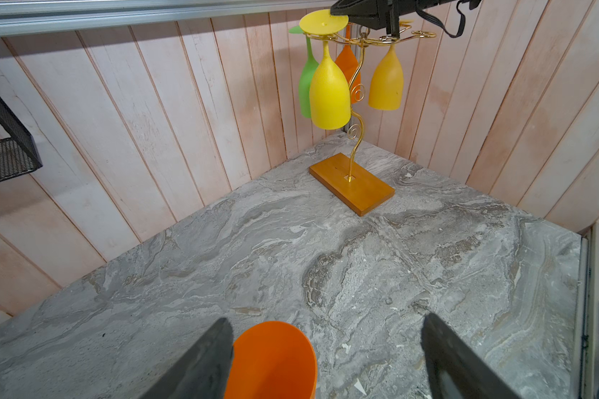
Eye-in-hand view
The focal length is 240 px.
Operator: right of the claw: the orange cup at pixel column 274, row 358? True or false?
Robot: false
Operator: After going 0.2 metres forward, am I still short of the orange cup at pixel column 274, row 358? True or false?
Robot: false
Operator: Tell me whether the hand should shift up or down, as the wrist camera sees it, to point at the orange cup at pixel column 274, row 358.
Robot: down
